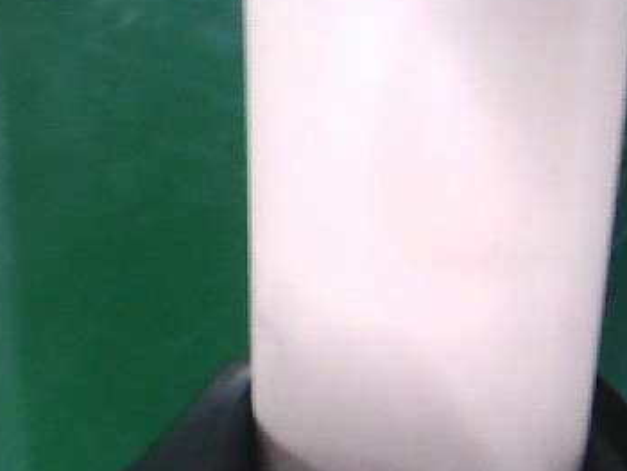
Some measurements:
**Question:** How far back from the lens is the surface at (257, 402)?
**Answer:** 0.106 m

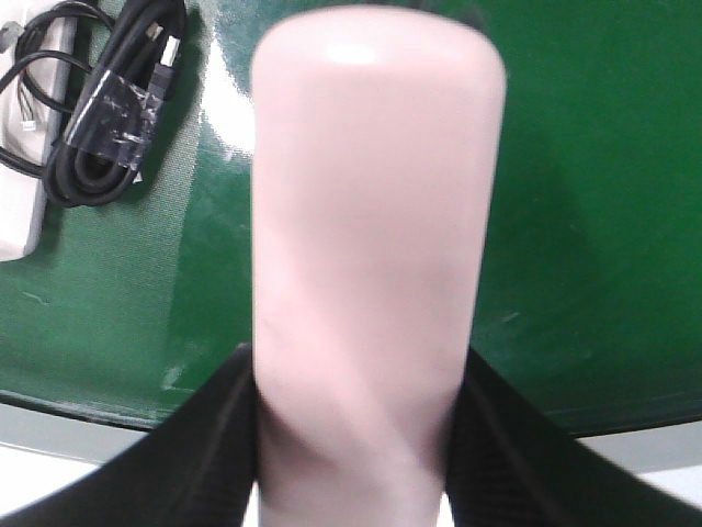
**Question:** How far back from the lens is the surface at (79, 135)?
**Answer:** 0.231 m

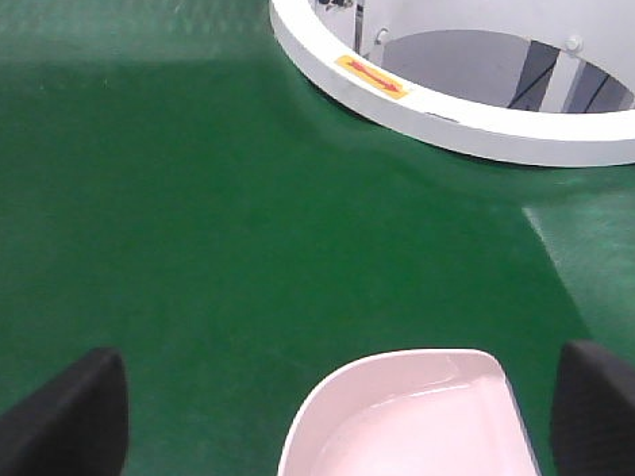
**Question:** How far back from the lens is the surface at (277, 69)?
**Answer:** 0.701 m

